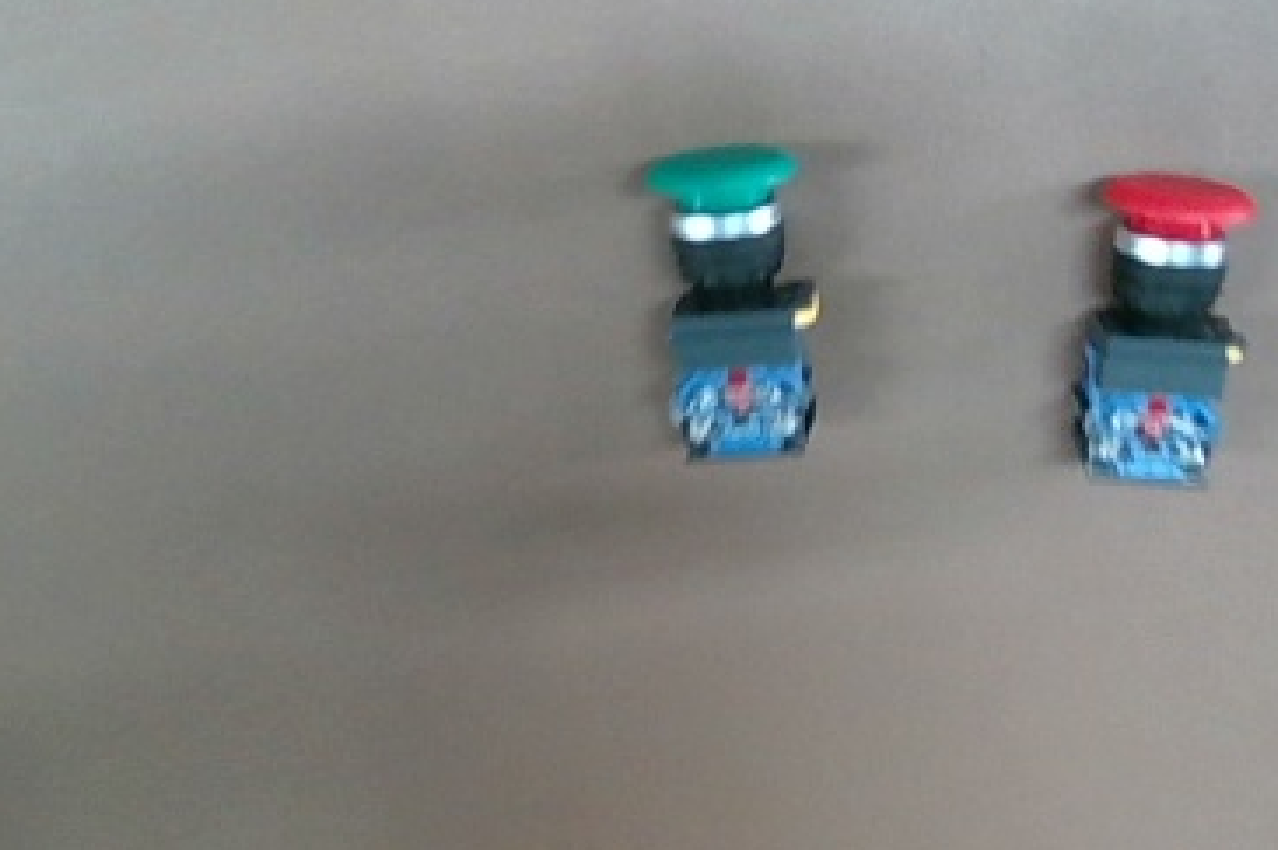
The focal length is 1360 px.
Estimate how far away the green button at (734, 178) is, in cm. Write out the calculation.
Real span ≈ 3.5 cm
Endpoints: (649, 178), (786, 178)
Span in pixels = 786 - 649 = 137 px
Depth = focal length × real span / span in pixels = 1360 × 3.5 / 137 = 34.7 cm
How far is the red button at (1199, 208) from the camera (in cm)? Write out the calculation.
Real span ≈ 3.5 cm
Endpoints: (1111, 208), (1255, 208)
Span in pixels = 1255 - 1111 = 144 px
Depth = focal length × real span / span in pixels = 1360 × 3.5 / 144 = 33.1 cm
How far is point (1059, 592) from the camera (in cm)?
39.7
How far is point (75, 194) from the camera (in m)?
0.363
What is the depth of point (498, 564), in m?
0.396
